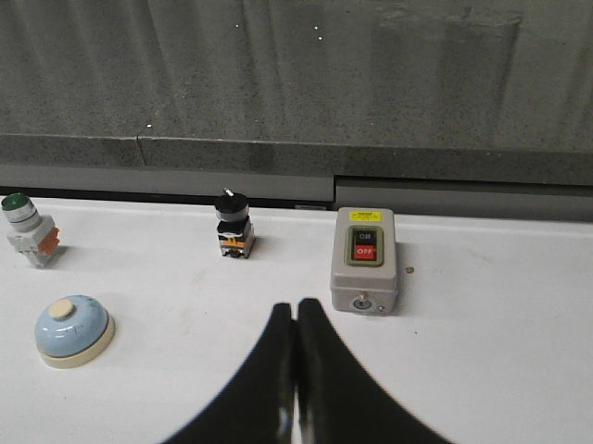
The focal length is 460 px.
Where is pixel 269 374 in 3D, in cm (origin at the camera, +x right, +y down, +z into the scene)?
(-0.4, 2.8, 7.9)

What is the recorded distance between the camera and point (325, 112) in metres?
0.545

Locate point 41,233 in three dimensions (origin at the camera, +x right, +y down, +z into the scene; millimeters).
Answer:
(-259, 23, 473)

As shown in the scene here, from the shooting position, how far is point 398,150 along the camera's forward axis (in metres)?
0.475

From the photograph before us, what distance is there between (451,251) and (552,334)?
4.79 inches

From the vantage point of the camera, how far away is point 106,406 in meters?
0.363

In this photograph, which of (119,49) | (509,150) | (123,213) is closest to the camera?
(509,150)

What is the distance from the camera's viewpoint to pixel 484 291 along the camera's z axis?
1.436 feet

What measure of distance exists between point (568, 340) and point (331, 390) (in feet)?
1.308

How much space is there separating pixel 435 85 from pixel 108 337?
48.1 cm

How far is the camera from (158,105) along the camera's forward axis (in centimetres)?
57.8

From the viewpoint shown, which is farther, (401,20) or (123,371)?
(401,20)

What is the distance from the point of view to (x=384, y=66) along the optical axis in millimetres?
654

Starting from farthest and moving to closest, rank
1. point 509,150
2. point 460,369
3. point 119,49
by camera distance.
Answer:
point 119,49, point 509,150, point 460,369

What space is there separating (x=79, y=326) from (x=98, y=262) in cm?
12.2

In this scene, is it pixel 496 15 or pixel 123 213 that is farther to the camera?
pixel 496 15

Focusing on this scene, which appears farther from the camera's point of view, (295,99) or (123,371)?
(295,99)

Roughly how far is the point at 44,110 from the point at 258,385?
0.611 meters

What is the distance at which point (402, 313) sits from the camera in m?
0.422

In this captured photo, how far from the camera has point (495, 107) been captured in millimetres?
534

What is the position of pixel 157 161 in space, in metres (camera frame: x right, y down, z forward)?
(-0.157, -0.058, 0.529)

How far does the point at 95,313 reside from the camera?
40.0 centimetres

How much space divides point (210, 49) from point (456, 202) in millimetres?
463
